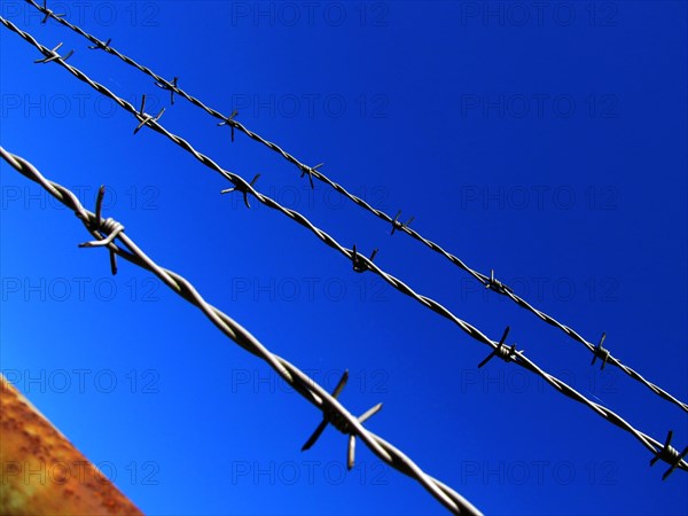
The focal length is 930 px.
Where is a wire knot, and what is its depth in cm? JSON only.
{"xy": [341, 422], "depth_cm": 33.0}
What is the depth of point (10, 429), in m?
0.300
